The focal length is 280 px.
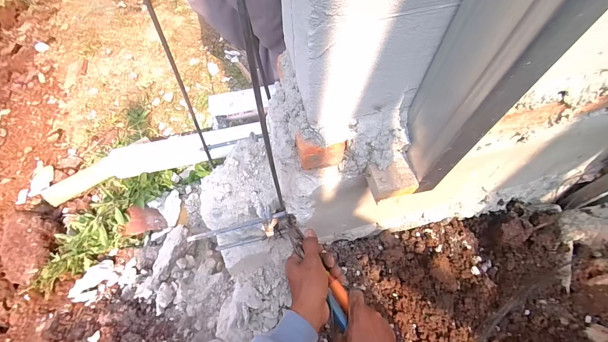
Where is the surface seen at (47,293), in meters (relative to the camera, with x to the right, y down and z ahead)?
(-0.743, 0.355, 0.817)

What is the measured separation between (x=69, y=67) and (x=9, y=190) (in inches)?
24.70

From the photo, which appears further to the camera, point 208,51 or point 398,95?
point 208,51

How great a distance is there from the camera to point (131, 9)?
153.4cm

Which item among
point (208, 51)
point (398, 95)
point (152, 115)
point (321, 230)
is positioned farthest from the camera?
point (208, 51)

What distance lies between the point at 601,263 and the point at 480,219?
0.902ft

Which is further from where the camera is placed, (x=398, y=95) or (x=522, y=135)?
(x=522, y=135)

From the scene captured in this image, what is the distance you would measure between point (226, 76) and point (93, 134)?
0.594 metres

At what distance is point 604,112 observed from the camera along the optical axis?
420 mm

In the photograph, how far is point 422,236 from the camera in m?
0.615

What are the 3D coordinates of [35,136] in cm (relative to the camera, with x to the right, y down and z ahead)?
(-108.4, -13.9, 113.6)

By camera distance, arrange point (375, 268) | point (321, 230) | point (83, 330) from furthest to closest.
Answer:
point (83, 330), point (375, 268), point (321, 230)

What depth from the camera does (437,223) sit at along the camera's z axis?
61.8cm

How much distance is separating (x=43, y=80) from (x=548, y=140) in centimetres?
180.7

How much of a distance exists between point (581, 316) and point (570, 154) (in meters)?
0.355

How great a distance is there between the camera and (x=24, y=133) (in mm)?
1142

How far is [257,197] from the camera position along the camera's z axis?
0.471 meters

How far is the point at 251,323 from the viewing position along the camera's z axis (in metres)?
0.600

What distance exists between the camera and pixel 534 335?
0.576 meters

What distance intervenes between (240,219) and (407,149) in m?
0.304

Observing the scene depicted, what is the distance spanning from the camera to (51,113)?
3.920 feet

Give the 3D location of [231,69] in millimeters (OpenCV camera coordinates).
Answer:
(-340, -476, 1314)
